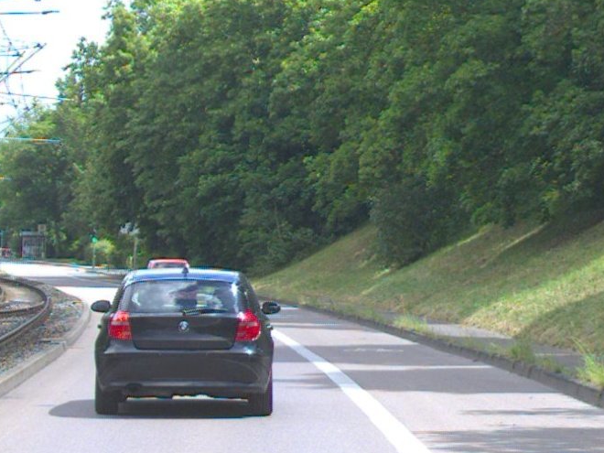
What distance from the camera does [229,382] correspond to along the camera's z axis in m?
29.0

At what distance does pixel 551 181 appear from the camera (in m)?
77.3

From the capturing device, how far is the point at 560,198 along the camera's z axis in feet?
253

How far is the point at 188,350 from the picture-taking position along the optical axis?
95.1ft

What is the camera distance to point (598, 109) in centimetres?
7326

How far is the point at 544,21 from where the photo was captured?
78615 mm

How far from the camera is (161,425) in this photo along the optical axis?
28186 mm
